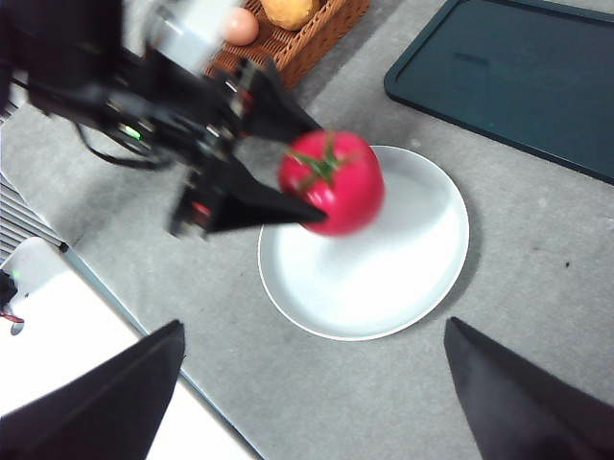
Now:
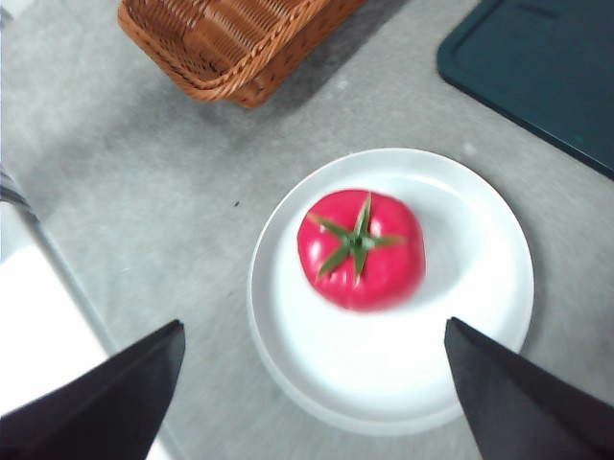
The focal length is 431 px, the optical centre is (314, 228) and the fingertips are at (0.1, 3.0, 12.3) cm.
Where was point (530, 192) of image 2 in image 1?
[461, 166]
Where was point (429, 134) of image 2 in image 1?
[383, 136]
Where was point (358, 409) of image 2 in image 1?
[355, 331]
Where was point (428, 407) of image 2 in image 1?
[406, 317]
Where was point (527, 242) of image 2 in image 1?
[461, 195]
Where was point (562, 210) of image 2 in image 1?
[485, 174]
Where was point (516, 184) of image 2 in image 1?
[451, 161]
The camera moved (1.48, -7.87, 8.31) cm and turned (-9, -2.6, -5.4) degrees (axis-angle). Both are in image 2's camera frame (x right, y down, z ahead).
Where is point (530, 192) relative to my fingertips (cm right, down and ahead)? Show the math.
Match in image 1: (461, 166)
Lens distortion: small
With the camera's turn undone = (461, 166) rotated by (9, 2.6, 5.4) degrees = (497, 109)
Shift in y = 109 − 192 = -83 px
Pixels from centre = 109 − 228 = -119 px
Depth = (focal length × move down − pixels from centre × move ahead) / shift = (431 × (-7.87) − (-119) × 8.31) / (-83) = (-3391.97 − (-988.89)) / (-83) = -2403.08 / (-83) = 29.0 cm
Right of the camera ≈ 14.3 cm
Down from the camera ≈ -2.5 cm
Offset = (right, down, depth) − fingertips = (14.3, -2.5, 29.0) − (0.1, 3.0, 12.3) = (14.2, -5.5, 16.7) cm
Would closing now pinch that exact spot? no
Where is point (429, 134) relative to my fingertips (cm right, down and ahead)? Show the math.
Match in image 1: (383, 136)
Lens distortion: small
With the camera's turn undone = (383, 136) rotated by (9, 2.6, 5.4) degrees = (419, 69)
Shift in y = 69 − 134 = -65 px
Pixels from centre = 69 − 228 = -159 px
Depth = (focal length × move down − pixels from centre × move ahead) / shift = (431 × (-7.87) − (-159) × 8.31) / (-65) = (-3391.97 − (-1321.29)) / (-65) = -2070.68 / (-65) = 31.9 cm
Right of the camera = (x − centre x) × depth / focal length = (429 − 314) × 31.9 / 431 = 8.5 cm
Down from the camera = (y − centre y) × depth / focal length = (134 − 228) × 31.9 / 431 = -7.0 cm
Offset = (right, down, depth) − fingertips = (8.5, -7.0, 31.9) − (0.1, 3.0, 12.3) = (8.4, -10.0, 19.6) cm
Would closing now pinch that exact spot? no
